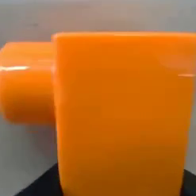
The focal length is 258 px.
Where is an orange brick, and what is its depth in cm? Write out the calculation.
Pixel: (124, 129)
Opposite edges: (58, 148), (186, 148)
Apparent size = 186 - 58 = 128 px
Real size ~ 3.7 cm
Distance = focal length * real size / apparent size = 258 * 3.7 / 128 = 7.5 cm
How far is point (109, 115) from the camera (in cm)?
7.0
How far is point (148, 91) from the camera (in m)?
0.068
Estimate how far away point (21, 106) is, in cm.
8.1
